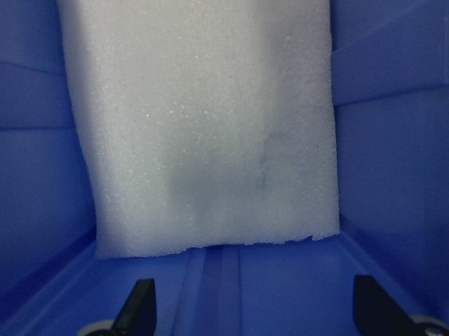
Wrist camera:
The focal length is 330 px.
Is the foam at pixel (x=203, y=111) right of the gripper or left of it?
left
In the wrist cam view, is the foam at pixel (x=203, y=111) up or down from where the gripper points, and by how much? Answer in millimeters. Just the number. Positive means down.
-88
How far forward until the jaws are level with the foam at pixel (x=203, y=111)? Answer in millimeters. Just the number.
59
